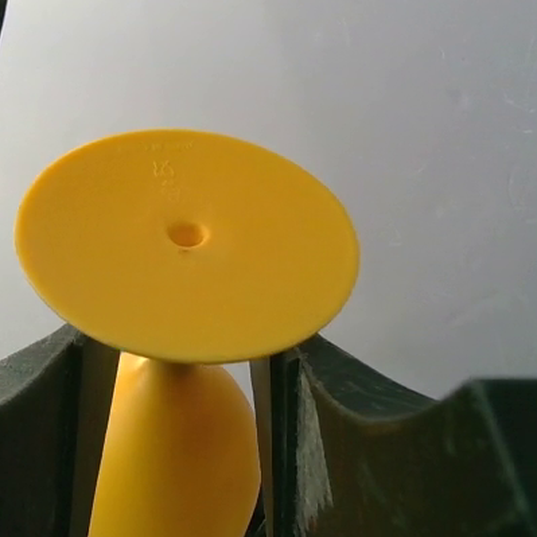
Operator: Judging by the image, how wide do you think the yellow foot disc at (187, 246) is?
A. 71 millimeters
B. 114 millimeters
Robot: A.
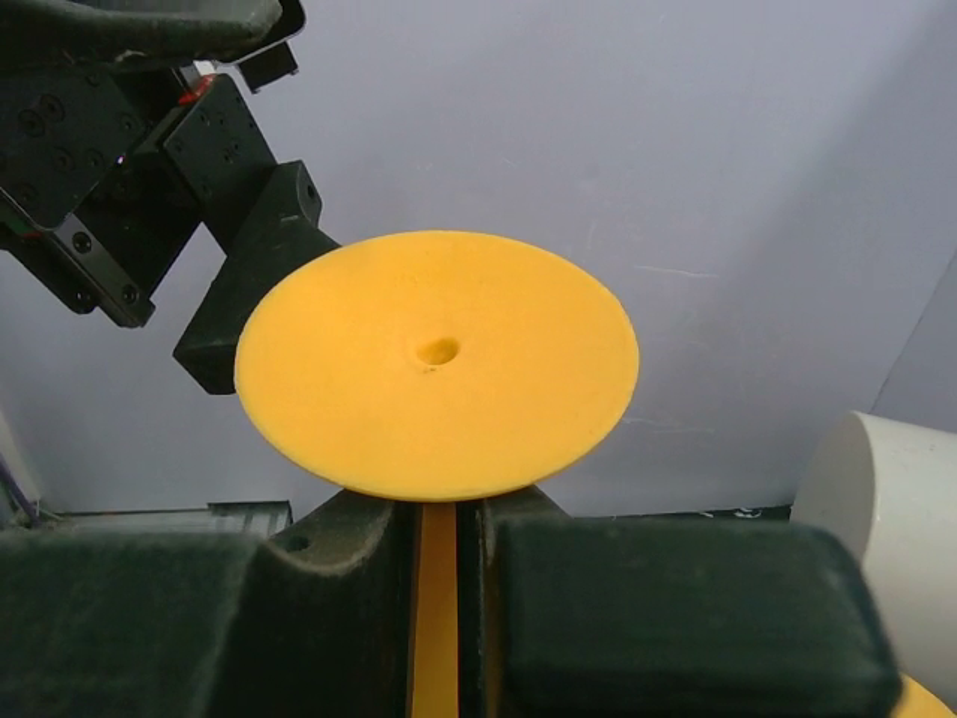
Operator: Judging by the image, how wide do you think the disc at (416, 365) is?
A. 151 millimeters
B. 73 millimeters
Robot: B.
